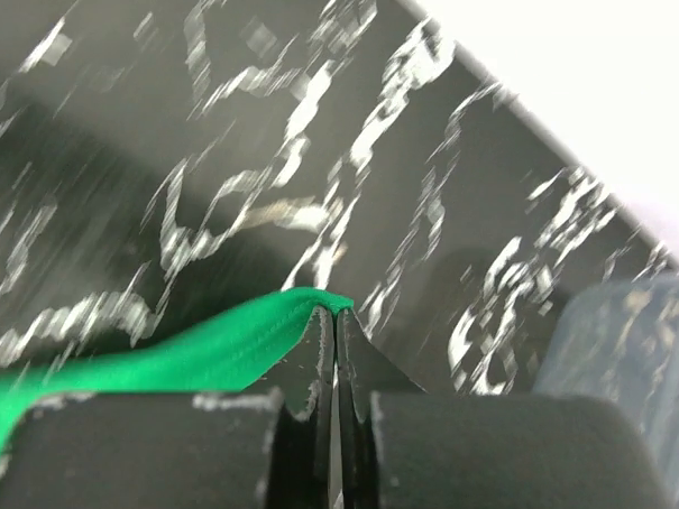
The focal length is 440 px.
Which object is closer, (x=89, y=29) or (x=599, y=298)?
(x=89, y=29)

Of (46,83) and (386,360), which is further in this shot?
(46,83)

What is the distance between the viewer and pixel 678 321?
17.8 centimetres

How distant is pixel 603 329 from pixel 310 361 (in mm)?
191

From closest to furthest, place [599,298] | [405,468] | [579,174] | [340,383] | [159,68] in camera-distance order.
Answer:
[405,468] < [340,383] < [159,68] < [599,298] < [579,174]

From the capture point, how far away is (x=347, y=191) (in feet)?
0.69

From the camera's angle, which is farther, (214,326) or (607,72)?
(607,72)

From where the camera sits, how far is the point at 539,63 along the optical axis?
0.23 metres

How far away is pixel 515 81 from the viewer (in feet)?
0.81

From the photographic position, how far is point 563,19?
20.2 cm

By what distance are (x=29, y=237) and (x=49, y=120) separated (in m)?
0.04

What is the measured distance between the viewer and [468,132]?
0.24 meters

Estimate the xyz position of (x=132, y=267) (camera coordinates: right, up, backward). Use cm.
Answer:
(-8.1, -0.5, -17.3)

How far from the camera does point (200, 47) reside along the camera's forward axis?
186 mm

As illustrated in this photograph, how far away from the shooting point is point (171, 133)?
180 mm

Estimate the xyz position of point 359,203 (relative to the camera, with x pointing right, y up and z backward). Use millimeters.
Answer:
(10, 25, -213)

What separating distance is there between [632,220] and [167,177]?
11.54 inches

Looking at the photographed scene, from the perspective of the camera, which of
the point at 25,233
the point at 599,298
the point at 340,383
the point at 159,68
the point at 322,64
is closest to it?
the point at 340,383

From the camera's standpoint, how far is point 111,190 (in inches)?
6.71

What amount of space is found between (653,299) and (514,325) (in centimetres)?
7.1

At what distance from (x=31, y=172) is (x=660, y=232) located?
35.8 centimetres

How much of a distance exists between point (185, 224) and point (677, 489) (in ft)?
0.67

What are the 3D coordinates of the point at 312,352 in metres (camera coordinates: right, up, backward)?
(-0.006, -0.023, -0.102)
